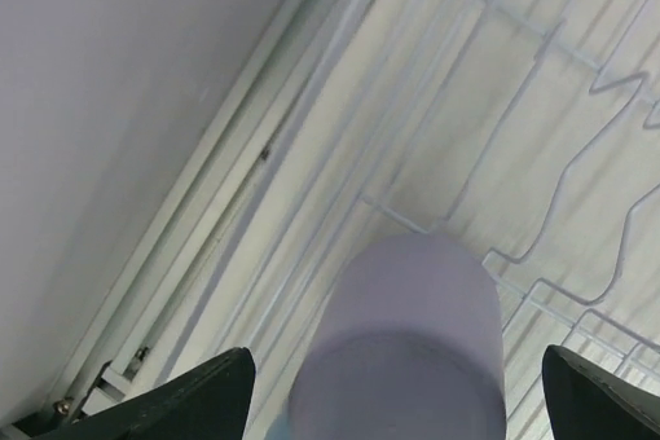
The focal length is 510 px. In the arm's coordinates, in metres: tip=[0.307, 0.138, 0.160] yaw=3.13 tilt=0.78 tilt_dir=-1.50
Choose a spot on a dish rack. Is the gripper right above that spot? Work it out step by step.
Dish rack: at (597, 133)
Where the gripper would land: (395, 360)
Error right in the image: about 0.094 m
Error up in the image: about 0.092 m
Image right, in the arm's axes = (cos(yaw), sin(yaw)) = (cos(3.13), sin(3.13)) = (-1.000, 0.012)
Image up, in the arm's axes = (-sin(yaw), cos(yaw)) = (-0.012, -1.000)
Move = error right * image right + error up * image up = 0.094 * (-1.000, 0.012) + 0.092 * (-0.012, -1.000) = (-0.095, -0.091) m
Target = tip + move = (0.307, 0.138) + (-0.095, -0.091) = (0.212, 0.047) m
Distance to move = sqrt((-0.095)^2 + (-0.091)^2) = 0.132 m
Lined up (within 0.02 m)? 0.132 >= 0.02, so no
